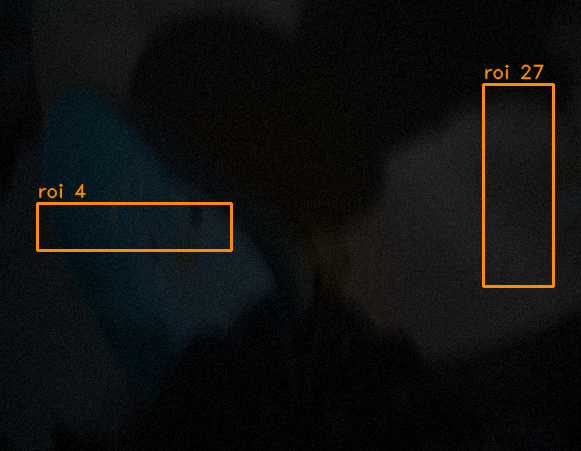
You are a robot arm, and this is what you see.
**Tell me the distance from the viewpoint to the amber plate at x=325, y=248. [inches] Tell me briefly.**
About 9.4 inches from the camera.

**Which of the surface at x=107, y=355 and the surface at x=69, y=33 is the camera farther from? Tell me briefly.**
The surface at x=107, y=355 is further away.

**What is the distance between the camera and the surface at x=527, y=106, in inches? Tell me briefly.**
About 4.4 inches from the camera.

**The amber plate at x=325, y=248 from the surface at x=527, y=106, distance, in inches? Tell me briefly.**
My estimate is 6.9 inches.

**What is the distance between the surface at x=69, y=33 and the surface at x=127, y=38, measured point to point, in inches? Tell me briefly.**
Just about 3.6 inches.

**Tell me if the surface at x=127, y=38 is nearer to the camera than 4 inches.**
no

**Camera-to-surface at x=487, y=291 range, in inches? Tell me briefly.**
Somewhere near 7.8 inches.

